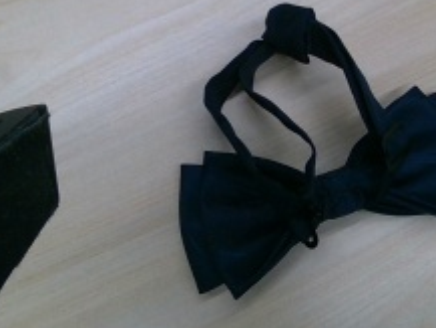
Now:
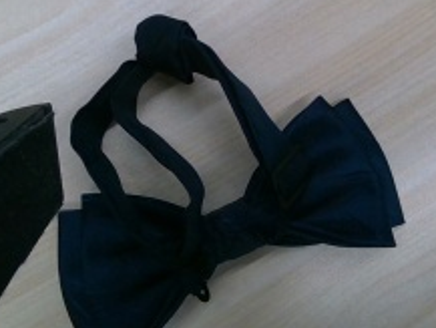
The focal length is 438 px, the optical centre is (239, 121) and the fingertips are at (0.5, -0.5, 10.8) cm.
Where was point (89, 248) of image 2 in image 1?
[208, 197]
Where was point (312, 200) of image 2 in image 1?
[408, 172]
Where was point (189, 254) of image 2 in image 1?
[301, 205]
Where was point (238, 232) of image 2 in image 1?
[344, 191]
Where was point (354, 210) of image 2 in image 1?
out of view
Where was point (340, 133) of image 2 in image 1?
[433, 119]
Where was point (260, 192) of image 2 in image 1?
[362, 161]
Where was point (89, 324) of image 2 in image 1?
[205, 263]
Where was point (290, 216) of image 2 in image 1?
[389, 183]
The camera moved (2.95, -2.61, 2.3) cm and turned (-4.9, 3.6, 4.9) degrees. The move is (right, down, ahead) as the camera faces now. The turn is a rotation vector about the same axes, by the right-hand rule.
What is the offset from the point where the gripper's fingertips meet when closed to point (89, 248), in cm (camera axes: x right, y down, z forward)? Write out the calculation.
Match in image 1: (208, 197)
Lens distortion: small
Without the rotation = (208, 197) rotated by (4.9, -3.6, -4.9) degrees = (186, 163)
Disparity in x = 186 − 89 = 97 px
Pixels from centre = 186 − 239 = -53 px
Depth = (focal length × move right − pixels from centre × move ahead) ÷ disparity = (438 × 2.95 − (-53) × 2.3) ÷ 97 = (1292.1 − (-121.9)) ÷ 97 = 1414 ÷ 97 = 14.6 cm
Right of the camera = (x − centre x) × depth ÷ focal length = (89 − 239) × 14.6 ÷ 438 = -5.0 cm
Down from the camera = (y − centre y) × depth ÷ focal length = (248 − 121) × 14.6 ÷ 438 = 4.2 cm
Offset = (right, down, depth) − fingertips = (-5.0, 4.2, 14.6) − (0.5, -0.5, 10.8) = (-5.5, 4.7, 3.8) cm
If I closed now, would that point be between the fingertips? no
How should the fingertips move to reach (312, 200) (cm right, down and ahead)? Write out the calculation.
Match in image 1: (408, 172)
Lens distortion: small
Without the rotation = (408, 172) rotated by (4.9, -3.6, -4.9) degrees = (378, 121)
Disparity in y = 121 − 200 = -79 px
Pixels from centre = 121 − 121 = 0 px
Depth = (focal length × move down − pixels from centre × move ahead) ÷ disparity = (438 × (-2.61) − 0 × 2.3) ÷ (-79) = (-1143.18 − 0) ÷ (-79) = -1143.18 ÷ (-79) = 14.5 cm
Right of the camera = (x − centre x) × depth ÷ focal length = (312 − 239) × 14.5 ÷ 438 = 2.4 cm
Down from the camera = (y − centre y) × depth ÷ focal length = (200 − 121) × 14.5 ÷ 438 = 2.6 cm
Offset = (right, down, depth) − fingertips = (2.4, 2.6, 14.5) − (0.5, -0.5, 10.8) = (1.9, 3.1, 3.7) cm
If I closed now, would that point be between the fingertips? no
